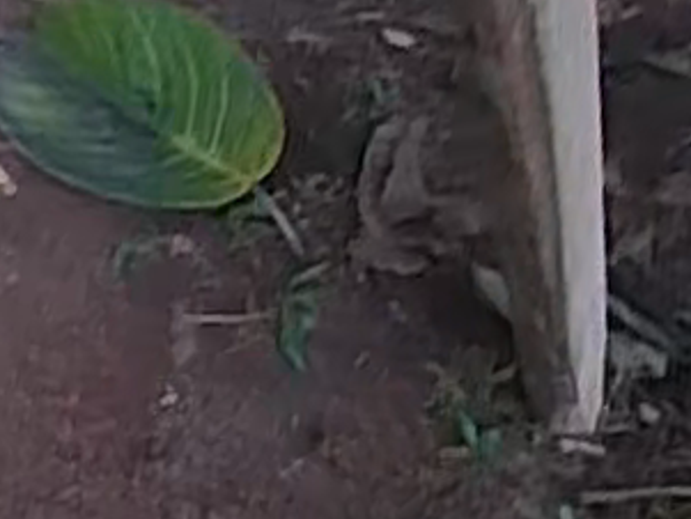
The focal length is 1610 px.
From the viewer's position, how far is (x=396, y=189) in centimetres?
79.1

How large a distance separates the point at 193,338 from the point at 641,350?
0.629ft

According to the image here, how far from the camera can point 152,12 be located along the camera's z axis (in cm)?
83.6

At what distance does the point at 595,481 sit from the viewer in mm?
668

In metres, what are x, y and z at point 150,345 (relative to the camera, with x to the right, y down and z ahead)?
(-0.086, 0.038, 0.712)

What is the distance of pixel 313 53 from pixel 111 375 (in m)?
0.26

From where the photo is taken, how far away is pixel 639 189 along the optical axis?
2.684ft

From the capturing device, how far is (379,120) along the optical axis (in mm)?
831

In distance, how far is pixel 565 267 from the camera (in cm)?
55.4

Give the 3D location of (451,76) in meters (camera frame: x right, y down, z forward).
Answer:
(0.053, -0.095, 0.865)

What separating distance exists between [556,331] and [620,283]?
148mm

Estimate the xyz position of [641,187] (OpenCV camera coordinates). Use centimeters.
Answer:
(14.2, -3.4, 81.9)

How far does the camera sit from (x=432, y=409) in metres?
0.70

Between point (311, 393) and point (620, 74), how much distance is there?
0.29 m

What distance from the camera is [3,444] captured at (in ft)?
2.20

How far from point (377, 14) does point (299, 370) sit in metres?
0.28

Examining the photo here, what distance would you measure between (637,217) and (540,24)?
1.178 feet

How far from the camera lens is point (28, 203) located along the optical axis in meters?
0.78
